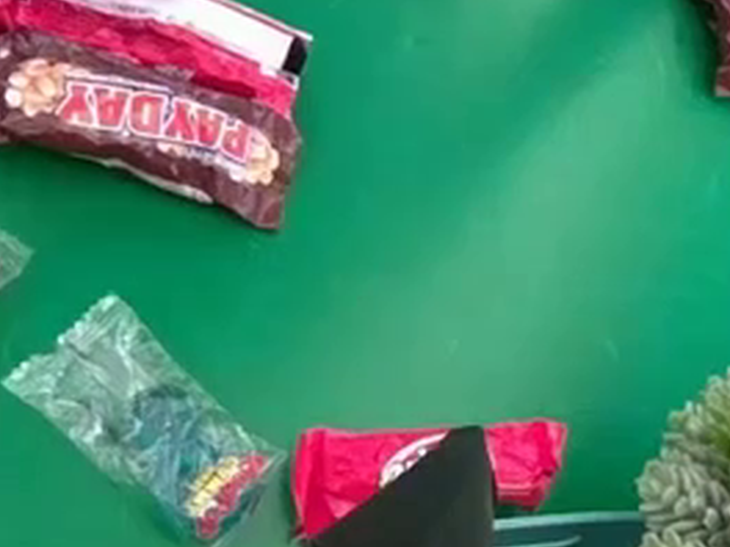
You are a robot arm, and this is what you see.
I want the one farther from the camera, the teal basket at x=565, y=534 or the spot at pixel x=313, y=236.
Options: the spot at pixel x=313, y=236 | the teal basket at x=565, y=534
the spot at pixel x=313, y=236
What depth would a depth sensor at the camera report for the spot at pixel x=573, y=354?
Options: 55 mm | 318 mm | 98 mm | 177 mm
318 mm
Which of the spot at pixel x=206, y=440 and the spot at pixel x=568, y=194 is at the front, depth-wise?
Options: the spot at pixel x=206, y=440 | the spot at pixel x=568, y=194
the spot at pixel x=206, y=440
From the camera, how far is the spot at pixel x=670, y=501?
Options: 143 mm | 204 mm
204 mm
